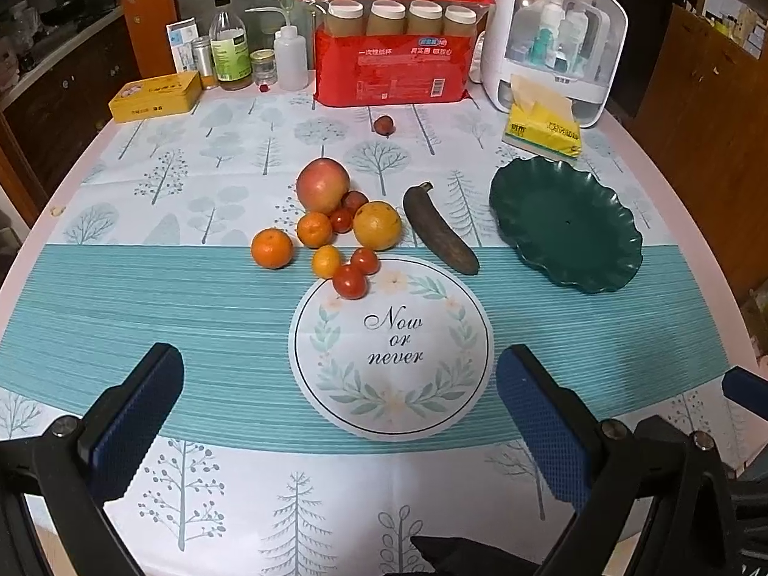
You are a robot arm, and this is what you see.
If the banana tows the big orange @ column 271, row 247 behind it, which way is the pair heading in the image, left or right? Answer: right
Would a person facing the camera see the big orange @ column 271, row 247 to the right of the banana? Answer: yes
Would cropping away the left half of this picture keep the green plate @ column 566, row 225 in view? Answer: yes
